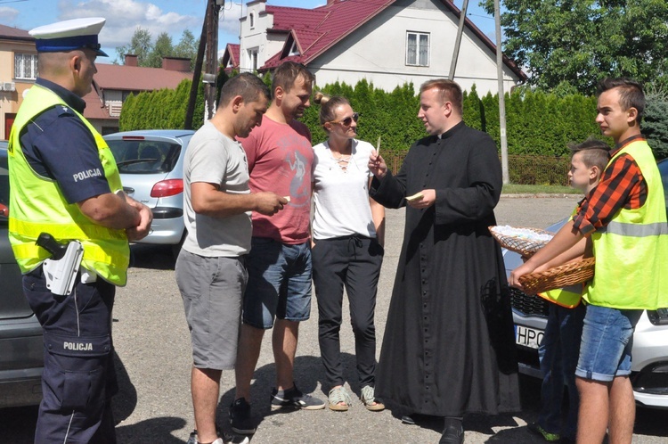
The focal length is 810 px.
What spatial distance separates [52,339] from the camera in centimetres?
321

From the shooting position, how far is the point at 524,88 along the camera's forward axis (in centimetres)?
4016

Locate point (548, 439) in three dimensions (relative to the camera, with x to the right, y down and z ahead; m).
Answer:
(1.26, 1.28, 4.73)

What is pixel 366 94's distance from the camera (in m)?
28.2

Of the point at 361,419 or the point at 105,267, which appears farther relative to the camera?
the point at 361,419

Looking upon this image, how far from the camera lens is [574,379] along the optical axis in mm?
4473

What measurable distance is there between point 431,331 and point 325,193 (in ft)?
3.71

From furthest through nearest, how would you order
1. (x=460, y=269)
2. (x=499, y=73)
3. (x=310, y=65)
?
1. (x=310, y=65)
2. (x=499, y=73)
3. (x=460, y=269)

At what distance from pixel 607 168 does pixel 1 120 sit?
166 feet

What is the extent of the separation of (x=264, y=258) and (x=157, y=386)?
4.72ft

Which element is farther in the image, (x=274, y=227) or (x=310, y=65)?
(x=310, y=65)

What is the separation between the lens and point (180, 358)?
20.5 feet

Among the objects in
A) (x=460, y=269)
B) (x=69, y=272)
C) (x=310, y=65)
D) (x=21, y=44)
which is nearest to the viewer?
(x=69, y=272)

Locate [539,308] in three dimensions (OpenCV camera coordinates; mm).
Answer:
(1303, 551, 5109)

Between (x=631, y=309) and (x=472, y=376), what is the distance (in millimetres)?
1212

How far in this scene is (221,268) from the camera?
4137 millimetres

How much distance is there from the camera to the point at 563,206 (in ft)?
67.0

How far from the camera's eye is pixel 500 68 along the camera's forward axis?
25938 mm

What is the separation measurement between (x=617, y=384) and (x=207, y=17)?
20127 millimetres

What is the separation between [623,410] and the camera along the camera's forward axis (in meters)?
3.94

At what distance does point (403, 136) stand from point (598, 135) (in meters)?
7.42

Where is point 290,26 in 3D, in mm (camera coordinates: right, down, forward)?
(-2439, -11038, 45469)
